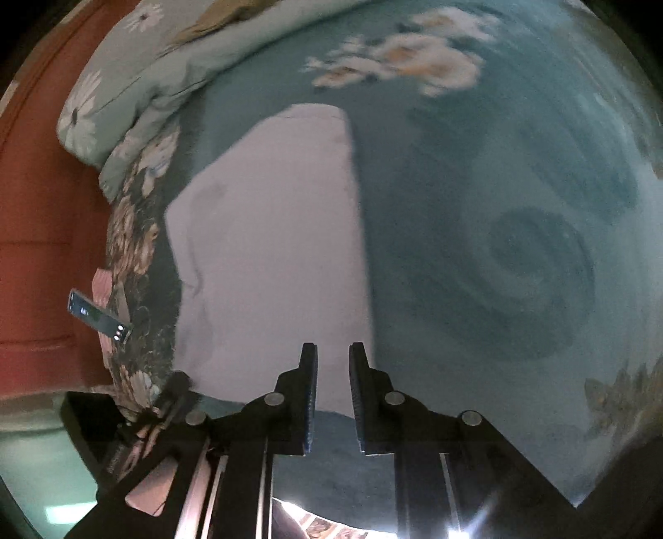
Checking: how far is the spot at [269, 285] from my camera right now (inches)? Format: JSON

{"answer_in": 8.9}

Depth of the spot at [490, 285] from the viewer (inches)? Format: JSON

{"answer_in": 5.6}

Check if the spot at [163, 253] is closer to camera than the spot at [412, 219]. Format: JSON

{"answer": false}

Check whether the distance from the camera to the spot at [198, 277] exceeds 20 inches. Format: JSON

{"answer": false}

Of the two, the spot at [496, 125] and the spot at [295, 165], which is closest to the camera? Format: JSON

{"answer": "spot at [496, 125]"}

